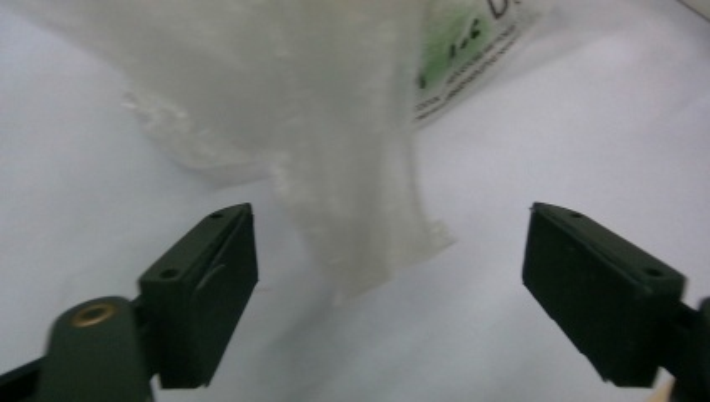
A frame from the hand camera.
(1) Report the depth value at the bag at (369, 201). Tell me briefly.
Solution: 16.2 cm from the camera.
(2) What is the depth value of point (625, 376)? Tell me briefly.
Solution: 6.7 cm.
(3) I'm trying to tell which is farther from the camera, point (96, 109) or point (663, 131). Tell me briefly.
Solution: Point (663, 131) is further away.
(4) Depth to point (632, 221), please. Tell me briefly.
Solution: Estimated at 17.8 cm.
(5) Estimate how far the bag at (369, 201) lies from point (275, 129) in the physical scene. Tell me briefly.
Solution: About 5.7 cm, straight-line.
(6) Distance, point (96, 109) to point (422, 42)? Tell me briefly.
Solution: Roughly 16.0 cm in a straight line.
